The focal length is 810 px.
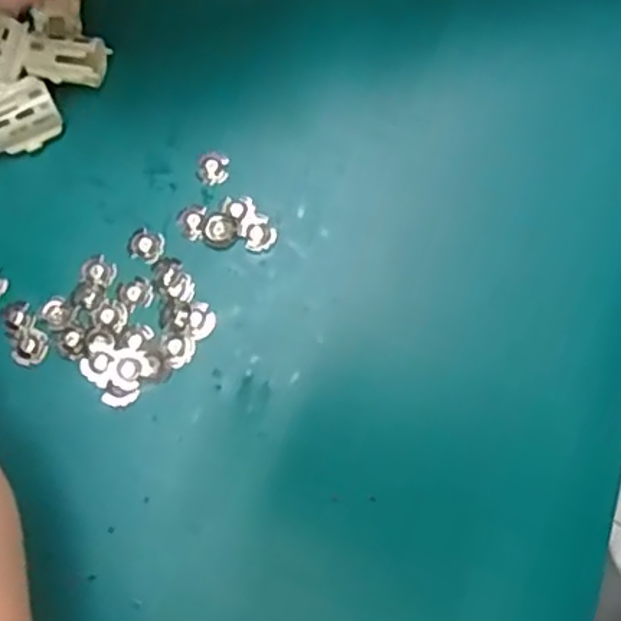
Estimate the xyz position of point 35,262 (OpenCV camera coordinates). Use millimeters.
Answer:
(-81, -14, 235)

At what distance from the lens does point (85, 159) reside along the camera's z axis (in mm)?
241

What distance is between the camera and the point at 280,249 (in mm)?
236

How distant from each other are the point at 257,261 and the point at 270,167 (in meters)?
0.03

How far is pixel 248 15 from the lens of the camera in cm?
26.3

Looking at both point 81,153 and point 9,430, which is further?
point 81,153

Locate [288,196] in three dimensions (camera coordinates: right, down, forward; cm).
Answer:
(-0.7, -3.4, 24.4)

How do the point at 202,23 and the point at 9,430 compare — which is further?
the point at 202,23

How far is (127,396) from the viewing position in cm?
22.5

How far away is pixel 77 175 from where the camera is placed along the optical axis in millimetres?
240

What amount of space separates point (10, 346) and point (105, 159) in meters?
0.06

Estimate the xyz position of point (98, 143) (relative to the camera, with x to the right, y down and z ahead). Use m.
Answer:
(-0.064, -0.051, 0.242)

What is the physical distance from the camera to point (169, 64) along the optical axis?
25.2 centimetres

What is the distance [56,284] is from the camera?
234 millimetres

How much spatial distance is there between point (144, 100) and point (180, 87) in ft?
0.04

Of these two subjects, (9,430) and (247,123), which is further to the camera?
(247,123)

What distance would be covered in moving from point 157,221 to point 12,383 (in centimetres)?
6.2

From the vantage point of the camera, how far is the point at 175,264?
23.5 centimetres

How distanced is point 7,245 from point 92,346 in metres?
0.04

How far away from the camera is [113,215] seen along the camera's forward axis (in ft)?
0.78
